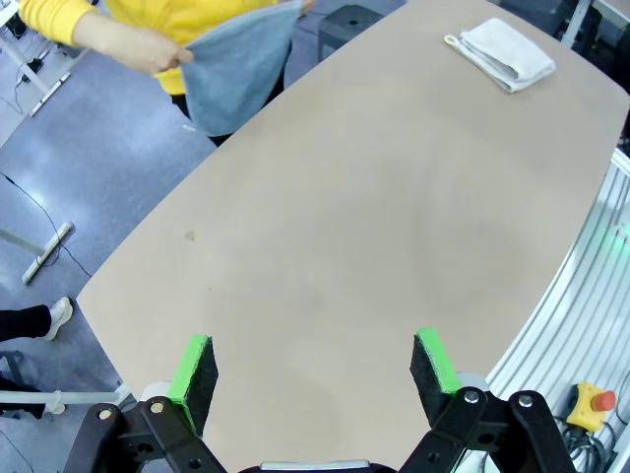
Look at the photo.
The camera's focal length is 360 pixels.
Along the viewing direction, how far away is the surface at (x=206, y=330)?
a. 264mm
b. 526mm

b

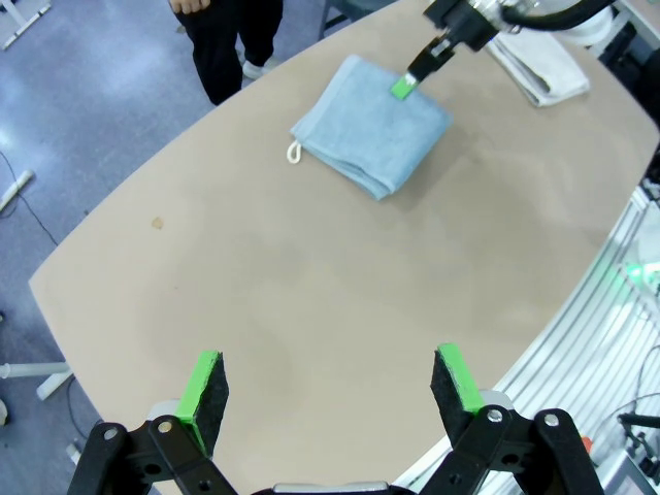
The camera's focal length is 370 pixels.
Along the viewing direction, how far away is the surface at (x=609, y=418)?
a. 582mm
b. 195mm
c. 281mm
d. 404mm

a

